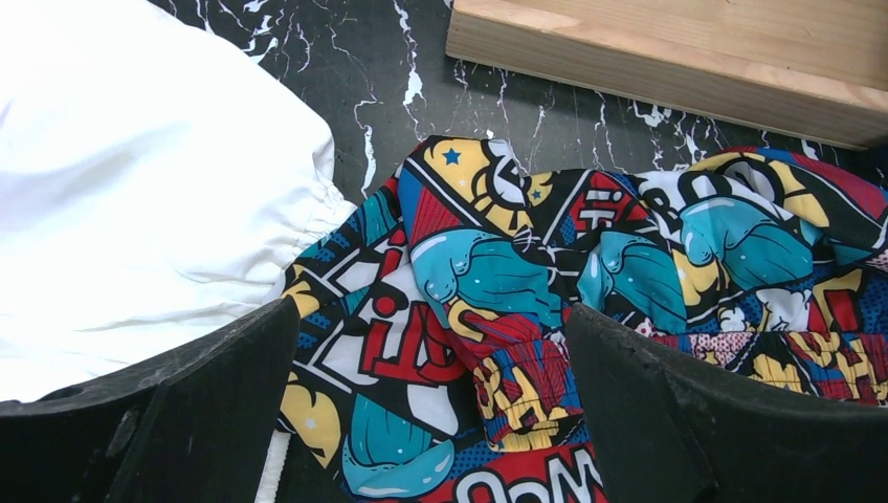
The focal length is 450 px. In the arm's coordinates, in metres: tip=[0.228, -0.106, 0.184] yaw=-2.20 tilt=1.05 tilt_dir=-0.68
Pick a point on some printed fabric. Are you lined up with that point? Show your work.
Printed fabric: at (726, 254)
Spot straight below the gripper: (412, 321)
Error right in the image ≈ 0.210 m
Error up in the image ≈ 0.045 m
Image right, in the arm's axes = (cos(yaw), sin(yaw)) = (cos(-2.20), sin(-2.20)) = (-0.589, -0.808)
Image up, in the arm's axes = (-sin(yaw), cos(yaw)) = (0.808, -0.589)
Move = error right * image right + error up * image up = 0.210 * (-0.589, -0.808) + 0.045 * (0.808, -0.589) = (-0.087, -0.196) m
Goal = tip + move = (0.228, -0.106) + (-0.087, -0.196) = (0.141, -0.302) m
Distance to move = sqrt((-0.087)^2 + (-0.196)^2) = 0.214 m
Lined up (within 0.02 m)? 0.214 >= 0.02, so no
